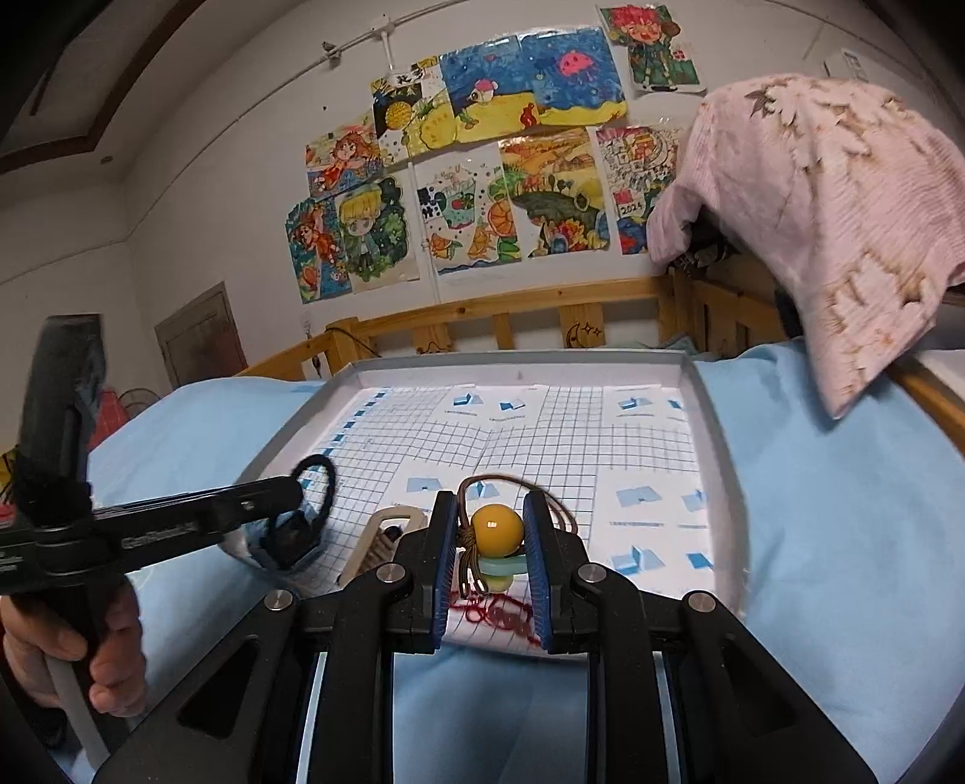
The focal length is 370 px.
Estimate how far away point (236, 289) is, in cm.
127.5
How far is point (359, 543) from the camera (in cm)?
18.8
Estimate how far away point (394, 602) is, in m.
0.069
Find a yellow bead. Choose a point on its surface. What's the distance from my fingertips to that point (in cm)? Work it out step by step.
Where the fingertips would meet: at (488, 509), depth ≈ 12.9 cm
Yellow bead: at (497, 526), depth ≈ 11.1 cm
Forward = object depth - fingertip depth = 11.1 - 12.9 = -1.8 cm
Right of the fingertips ≈ 0.3 cm
Down from the fingertips ≈ 0.1 cm
Straight-line distance = √(forward² + right² + down²) = √((-1.8)² + 0.3² + 0.1²) = 1.8 cm
